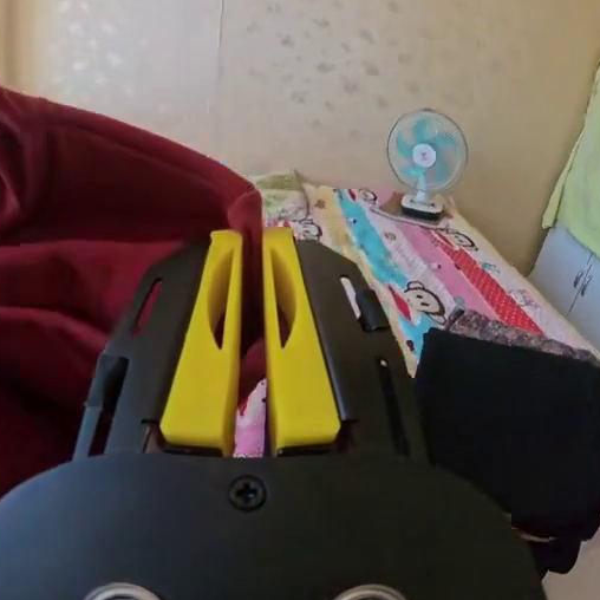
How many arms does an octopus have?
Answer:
An octopus has eight arms.
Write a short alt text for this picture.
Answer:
A black gripper with yellow fingers is held up in a bedroom, with dark red fabric on one side and a colorful bedspread ahead.
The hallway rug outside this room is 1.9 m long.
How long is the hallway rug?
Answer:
The hallway rug is 1.9 m long.
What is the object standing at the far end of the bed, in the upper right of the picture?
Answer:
It's a small electric fan with pale blue blades.
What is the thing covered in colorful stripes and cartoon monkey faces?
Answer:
It's a patterned cover spread over a bed.
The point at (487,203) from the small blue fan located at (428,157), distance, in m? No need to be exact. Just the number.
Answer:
1.0
